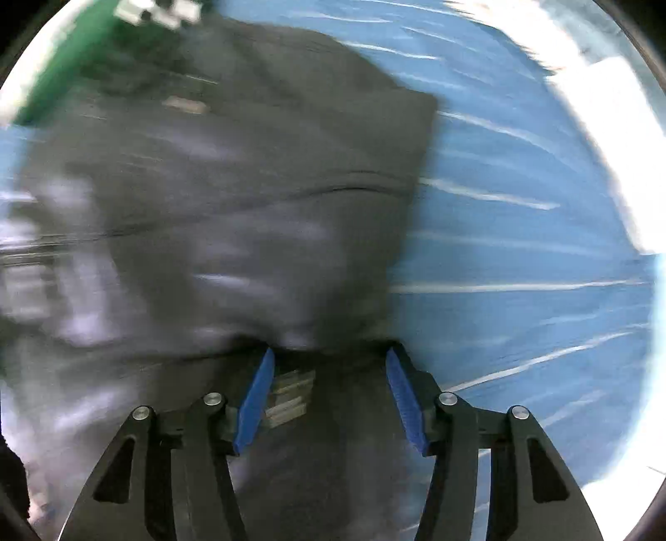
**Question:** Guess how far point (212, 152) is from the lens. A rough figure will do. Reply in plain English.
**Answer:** From the lens, point (212, 152) is about 91mm away.

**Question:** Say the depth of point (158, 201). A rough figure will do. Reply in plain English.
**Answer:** The depth at point (158, 201) is 91mm.

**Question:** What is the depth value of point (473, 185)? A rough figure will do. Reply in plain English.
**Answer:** Seen from the camera, point (473, 185) lies at a depth of 110mm.

